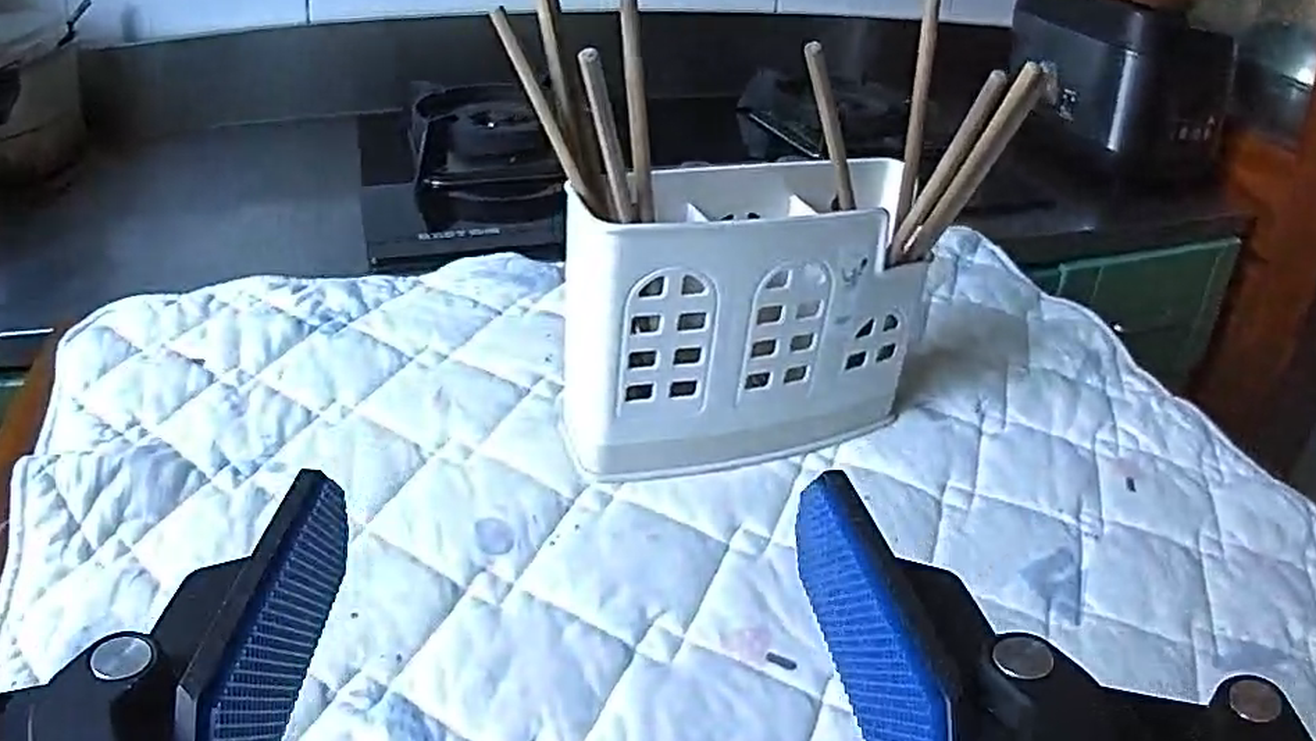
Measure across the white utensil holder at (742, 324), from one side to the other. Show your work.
Physical size ≈ 15.4 cm
Edges: (732, 167), (752, 459)
Size in the image = √((752 − 732)² + (459 − 167)²) = 293 px
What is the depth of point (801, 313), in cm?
41.2
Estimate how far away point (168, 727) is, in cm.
6.7
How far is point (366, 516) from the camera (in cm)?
39.9
